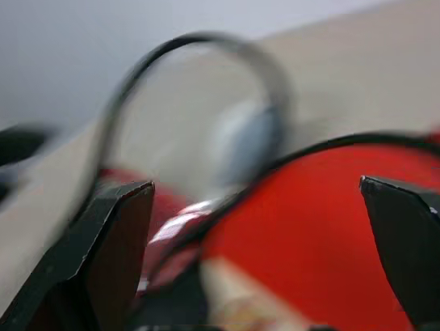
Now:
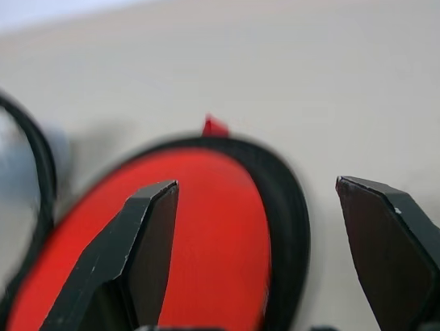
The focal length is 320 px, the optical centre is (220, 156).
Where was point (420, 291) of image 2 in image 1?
on the gripper
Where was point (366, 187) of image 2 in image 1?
on the gripper
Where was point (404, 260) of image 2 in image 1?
on the gripper
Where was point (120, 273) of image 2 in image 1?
on the gripper
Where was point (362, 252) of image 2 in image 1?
on the gripper
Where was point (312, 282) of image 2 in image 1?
out of view
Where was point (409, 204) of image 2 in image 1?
on the gripper
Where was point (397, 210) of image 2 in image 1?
on the gripper
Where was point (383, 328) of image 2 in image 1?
on the gripper
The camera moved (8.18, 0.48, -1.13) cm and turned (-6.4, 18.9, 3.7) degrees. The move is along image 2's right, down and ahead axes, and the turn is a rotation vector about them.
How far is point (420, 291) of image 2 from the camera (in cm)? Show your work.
Match in image 1: it moves with the camera, so can't triangulate
Estimated depth ≈ 6.3 cm
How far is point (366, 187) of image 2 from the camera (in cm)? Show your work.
Match in image 1: it moves with the camera, so can't triangulate
Estimated depth ≈ 8.5 cm
